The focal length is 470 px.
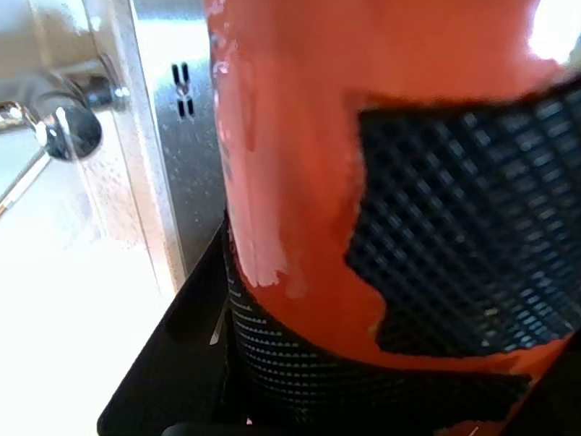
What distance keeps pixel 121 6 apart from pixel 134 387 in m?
0.352

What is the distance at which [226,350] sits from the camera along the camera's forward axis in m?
0.085

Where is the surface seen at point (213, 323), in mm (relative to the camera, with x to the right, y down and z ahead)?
(-15, 20, 91)

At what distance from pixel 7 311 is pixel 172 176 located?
11.52 inches

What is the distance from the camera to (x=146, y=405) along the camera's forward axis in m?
0.076

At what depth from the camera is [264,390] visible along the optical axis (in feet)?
0.260

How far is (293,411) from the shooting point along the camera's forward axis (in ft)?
0.253

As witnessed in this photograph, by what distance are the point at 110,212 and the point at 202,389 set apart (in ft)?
1.736

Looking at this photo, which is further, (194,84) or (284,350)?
(194,84)

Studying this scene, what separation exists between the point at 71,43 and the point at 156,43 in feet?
0.333

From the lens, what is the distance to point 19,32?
0.417 m

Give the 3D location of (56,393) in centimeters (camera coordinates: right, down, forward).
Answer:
(-33.5, 25.3, 68.4)

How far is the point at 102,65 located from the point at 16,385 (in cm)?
46.5

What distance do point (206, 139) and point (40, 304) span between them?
12.74 inches

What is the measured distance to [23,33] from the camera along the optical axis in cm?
41.9

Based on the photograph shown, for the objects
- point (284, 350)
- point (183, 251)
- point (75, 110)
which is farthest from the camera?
point (183, 251)

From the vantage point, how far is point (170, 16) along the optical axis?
378mm

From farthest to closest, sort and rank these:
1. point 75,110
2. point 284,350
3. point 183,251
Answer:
point 183,251
point 75,110
point 284,350

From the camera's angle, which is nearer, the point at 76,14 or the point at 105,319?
the point at 76,14

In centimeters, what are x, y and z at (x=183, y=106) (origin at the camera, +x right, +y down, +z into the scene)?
(-9.5, -9.9, 42.5)

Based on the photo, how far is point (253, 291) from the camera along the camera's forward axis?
0.070 m

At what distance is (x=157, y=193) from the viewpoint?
465 mm
